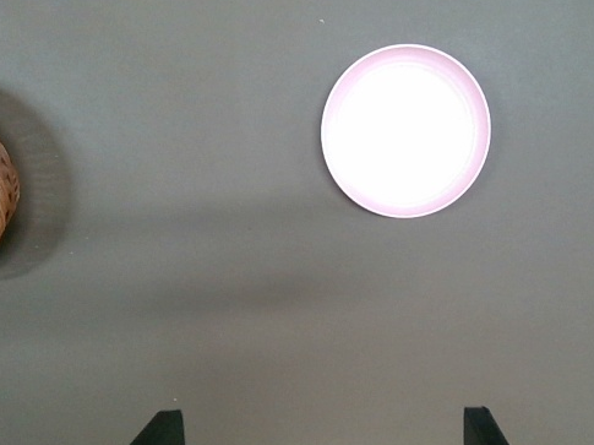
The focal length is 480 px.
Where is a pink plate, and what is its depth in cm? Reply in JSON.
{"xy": [406, 131], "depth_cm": 56.4}
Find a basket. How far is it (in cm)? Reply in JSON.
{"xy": [0, 186], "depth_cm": 51.7}
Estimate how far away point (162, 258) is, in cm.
60.7
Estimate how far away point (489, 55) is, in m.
0.554
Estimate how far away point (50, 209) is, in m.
0.591
